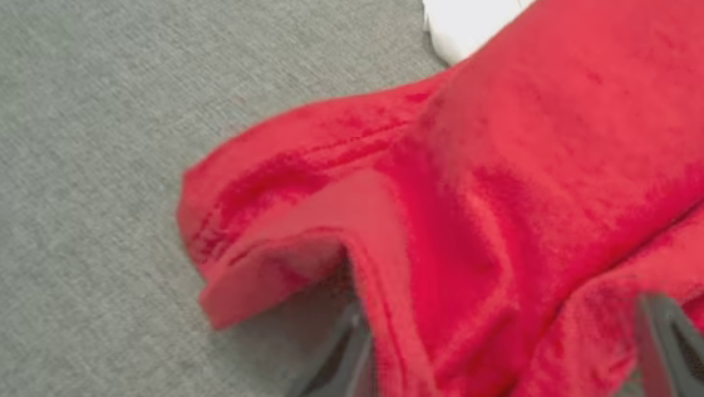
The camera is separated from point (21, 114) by 19.9 centimeters.
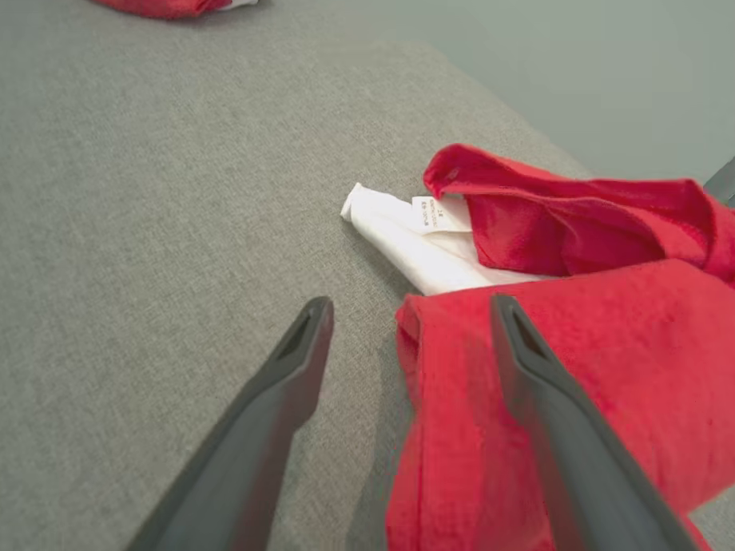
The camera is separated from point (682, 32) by 43.0 centimeters.
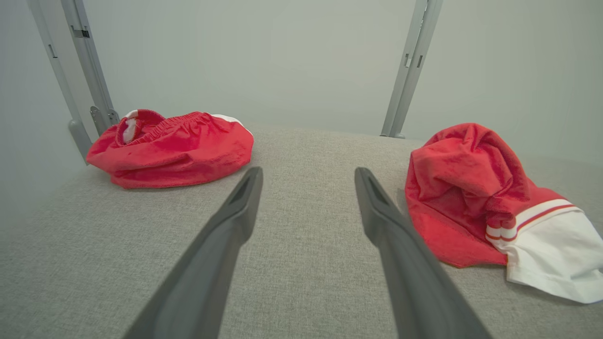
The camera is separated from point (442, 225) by 22.6 centimeters.
